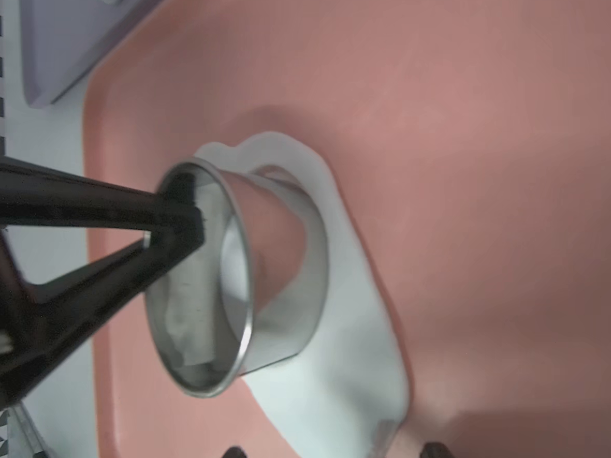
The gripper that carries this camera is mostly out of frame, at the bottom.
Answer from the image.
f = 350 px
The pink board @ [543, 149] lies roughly 0.09 meters from the fingertips.
